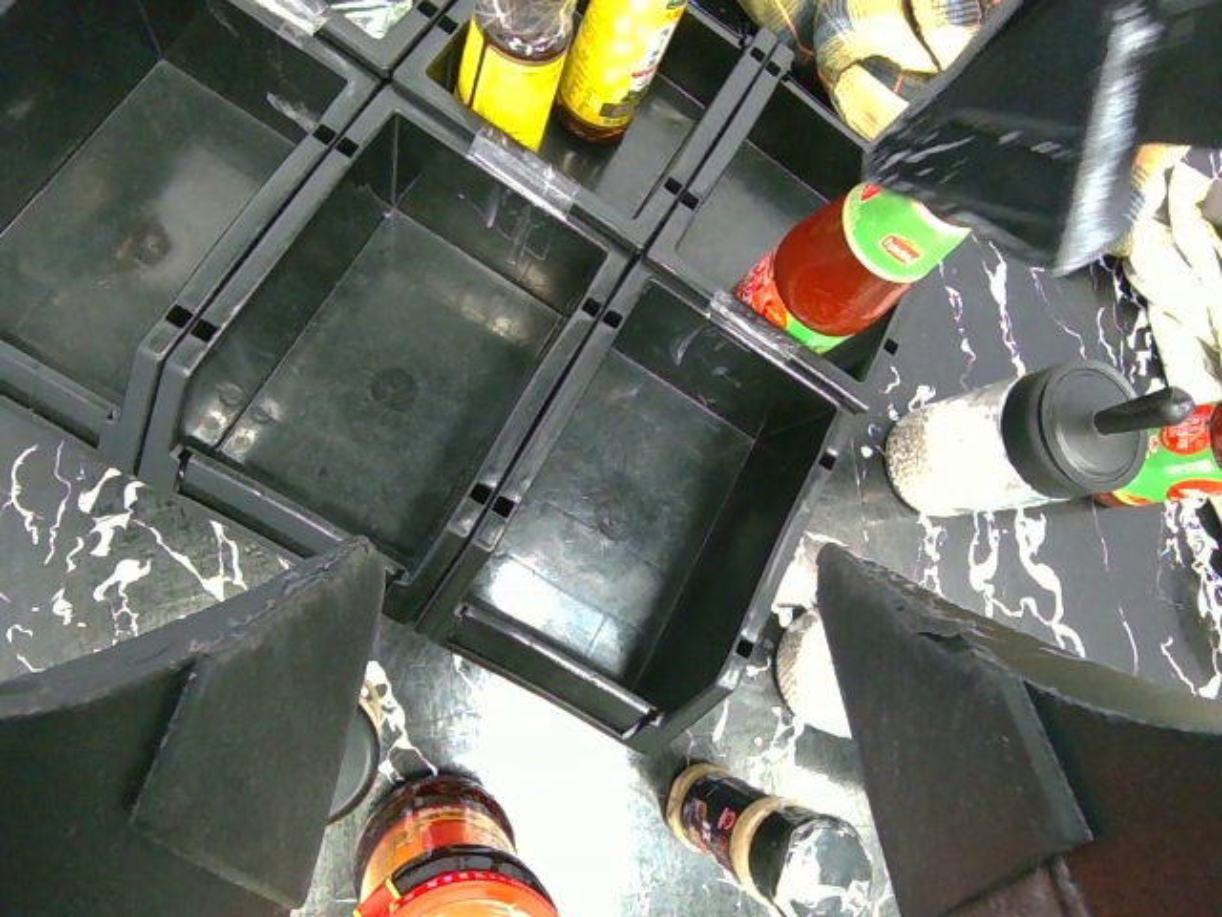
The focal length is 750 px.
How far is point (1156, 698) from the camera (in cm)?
7.6
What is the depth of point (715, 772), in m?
0.348
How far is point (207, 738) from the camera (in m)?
0.083
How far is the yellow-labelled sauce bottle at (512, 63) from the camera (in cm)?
28.8
